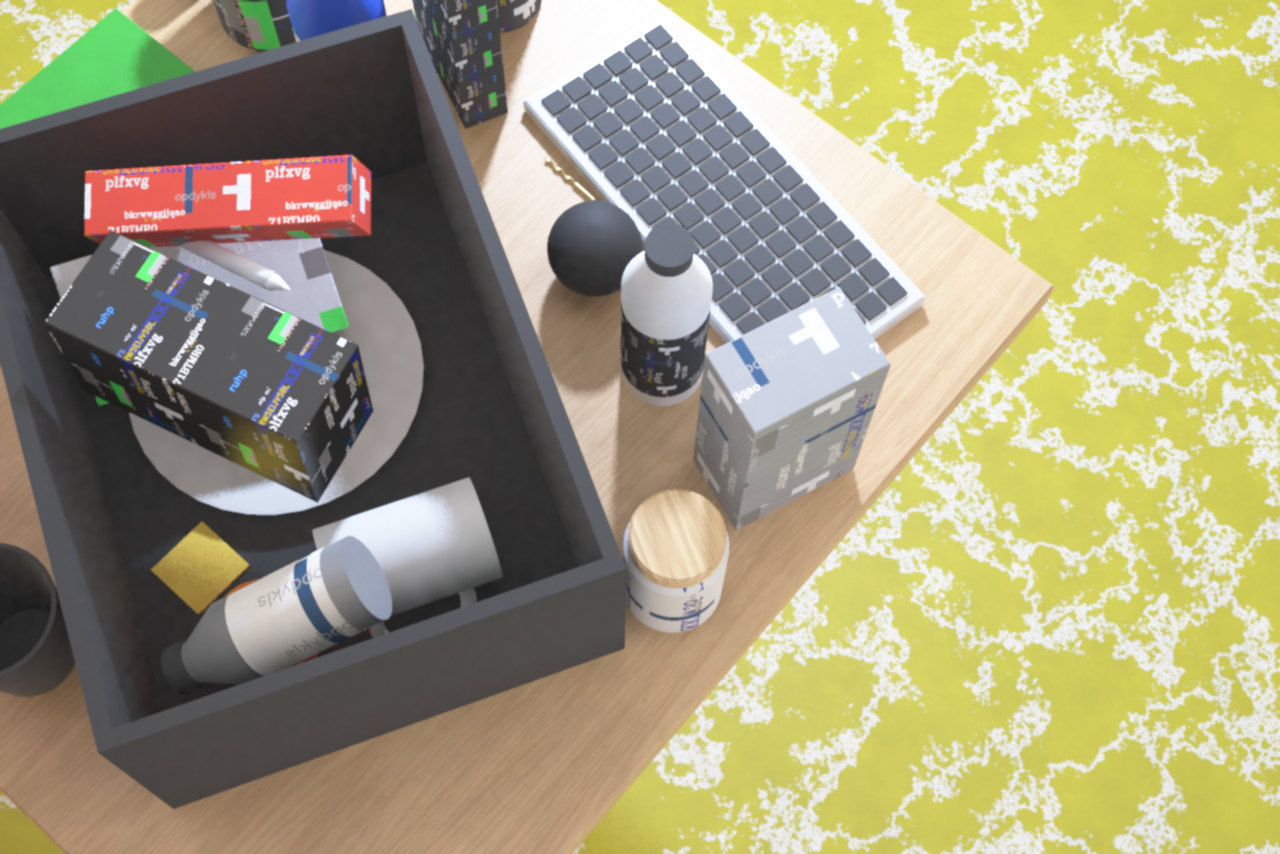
How far apart are the bottle located at (282, 618) and the jar located at (675, 560) in real space, point to point? Reply in plain English. Answer: approx 0.23 m
how far the spot at (1046, 772) from the box located at (213, 365)
Reply in plain English. Answer: 1.21 m or so.
Say the depth of the bottle located at (282, 618). Reply in plain English. Answer: 0.98 m or so.
Distance of the jar located at (675, 560) from the lens? Reply in plain English. Answer: Around 1.03 m.
Would you say the box located at (213, 365) lies more than 2 m from where the camera is? Yes or no? Answer: No.
I'd like the distance from the camera to the spot at (357, 793). Reply in plain English. Answer: The camera is 1.08 m from the spot at (357, 793).
Which is further off, the spot at (509, 424) or the spot at (1046, 772)? Reply in plain English. Answer: The spot at (1046, 772) is the farther one.
